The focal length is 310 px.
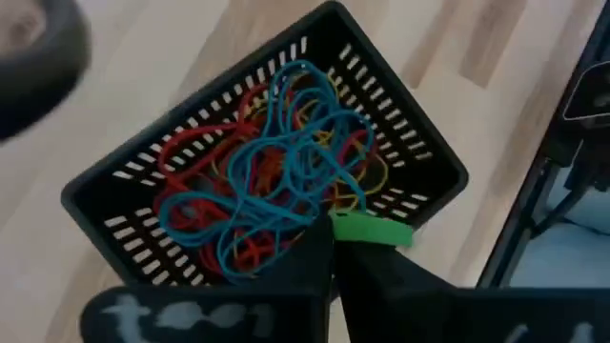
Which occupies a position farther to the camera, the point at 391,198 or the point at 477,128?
the point at 477,128

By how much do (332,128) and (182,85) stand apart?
3.77 inches

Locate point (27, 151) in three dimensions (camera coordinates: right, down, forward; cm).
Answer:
(-16.3, -1.3, 17.8)

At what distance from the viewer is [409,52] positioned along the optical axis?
207 millimetres

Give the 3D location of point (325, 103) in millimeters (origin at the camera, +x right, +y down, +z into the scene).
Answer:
(11, -42, 184)

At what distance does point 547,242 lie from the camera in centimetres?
21.4

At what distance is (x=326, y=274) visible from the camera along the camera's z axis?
2.57 inches

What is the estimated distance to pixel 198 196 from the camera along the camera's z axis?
16.6 centimetres

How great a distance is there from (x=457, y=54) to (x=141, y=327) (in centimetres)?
23.7

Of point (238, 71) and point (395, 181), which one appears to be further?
point (395, 181)

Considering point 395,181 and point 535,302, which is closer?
point 535,302

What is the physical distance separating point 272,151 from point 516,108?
174 millimetres

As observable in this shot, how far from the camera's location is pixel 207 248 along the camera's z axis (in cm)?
17.4

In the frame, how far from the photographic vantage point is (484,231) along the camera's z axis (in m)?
0.21

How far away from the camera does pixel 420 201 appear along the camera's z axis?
15.8cm

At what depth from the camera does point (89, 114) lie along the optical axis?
0.18 metres

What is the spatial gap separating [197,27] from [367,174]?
14.1 centimetres

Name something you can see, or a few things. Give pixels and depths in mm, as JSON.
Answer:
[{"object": "small black slotted plastic bin", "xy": [409, 152], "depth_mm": 170}]
